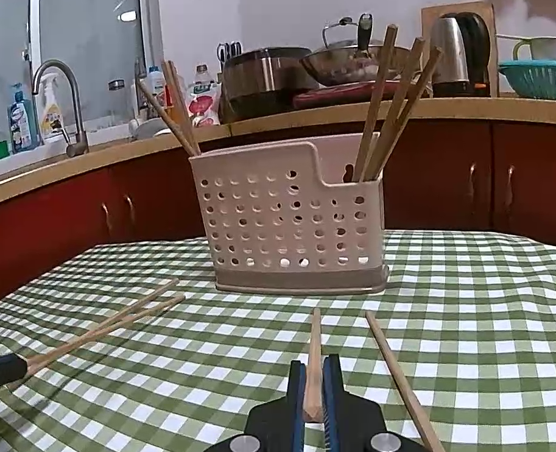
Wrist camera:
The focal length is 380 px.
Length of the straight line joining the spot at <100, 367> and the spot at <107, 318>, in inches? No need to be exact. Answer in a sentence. The spot at <107, 318> lies at a distance from the spot at <100, 367> of about 4 inches.
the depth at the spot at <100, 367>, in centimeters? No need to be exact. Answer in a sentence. The range from the camera to the spot at <100, 367> is 28 centimeters.
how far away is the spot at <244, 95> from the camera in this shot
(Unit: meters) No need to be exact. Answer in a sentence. The depth of the spot at <244, 95> is 1.13 meters.
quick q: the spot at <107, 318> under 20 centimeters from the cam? no
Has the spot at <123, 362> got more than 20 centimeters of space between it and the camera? yes
